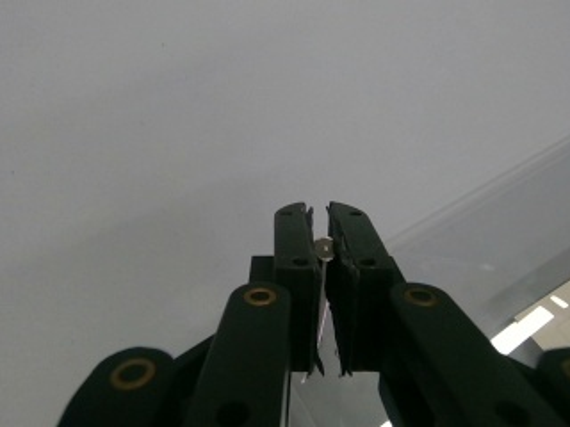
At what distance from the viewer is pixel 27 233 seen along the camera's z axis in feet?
0.475

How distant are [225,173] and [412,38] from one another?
0.132m

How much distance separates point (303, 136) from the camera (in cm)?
17.7

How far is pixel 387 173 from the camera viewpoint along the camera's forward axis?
17.3 cm

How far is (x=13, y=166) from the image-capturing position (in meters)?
0.155

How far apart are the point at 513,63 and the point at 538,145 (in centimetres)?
5.3

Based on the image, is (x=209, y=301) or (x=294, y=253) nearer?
(x=294, y=253)

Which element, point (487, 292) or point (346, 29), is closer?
point (487, 292)

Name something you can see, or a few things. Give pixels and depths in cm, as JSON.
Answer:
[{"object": "thin metal pin", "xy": [325, 246], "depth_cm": 9.5}]

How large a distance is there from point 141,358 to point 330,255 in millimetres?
49

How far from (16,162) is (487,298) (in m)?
0.198

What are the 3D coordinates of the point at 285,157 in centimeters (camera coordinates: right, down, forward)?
(0.0, -2.5, 17.1)

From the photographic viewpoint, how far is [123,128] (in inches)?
6.61

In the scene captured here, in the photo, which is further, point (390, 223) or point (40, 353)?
point (390, 223)

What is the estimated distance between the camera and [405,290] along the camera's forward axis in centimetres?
7.4

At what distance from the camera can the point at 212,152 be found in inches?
6.62

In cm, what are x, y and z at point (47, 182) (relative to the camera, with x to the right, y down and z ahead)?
(-9.6, -1.3, 15.4)

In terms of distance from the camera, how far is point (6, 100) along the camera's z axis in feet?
0.549
